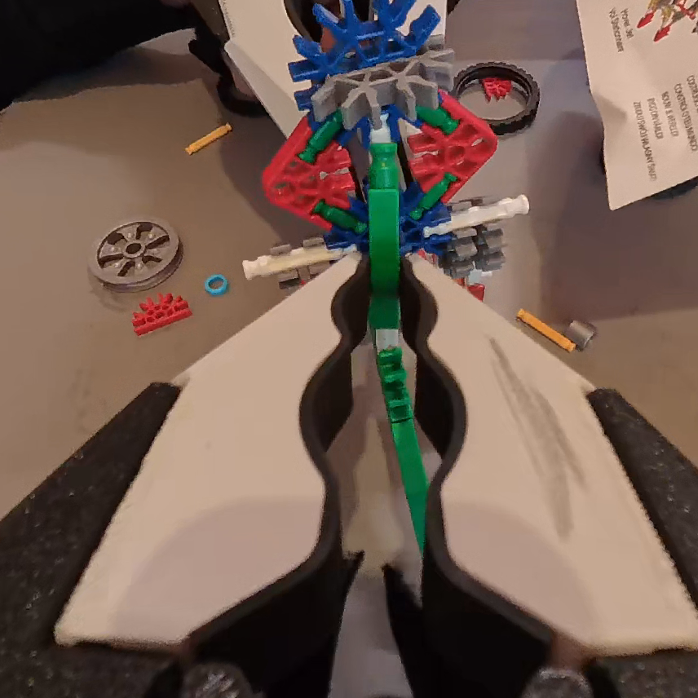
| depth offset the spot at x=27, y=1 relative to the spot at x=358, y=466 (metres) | 0.10 |
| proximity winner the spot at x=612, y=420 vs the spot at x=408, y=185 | spot at x=612, y=420 |
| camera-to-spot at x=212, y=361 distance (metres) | 0.10 |
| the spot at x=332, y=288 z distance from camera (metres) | 0.12 |
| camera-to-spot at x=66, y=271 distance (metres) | 0.29 |
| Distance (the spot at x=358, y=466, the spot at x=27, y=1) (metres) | 0.28 |
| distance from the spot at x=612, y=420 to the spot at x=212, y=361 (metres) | 0.06 |
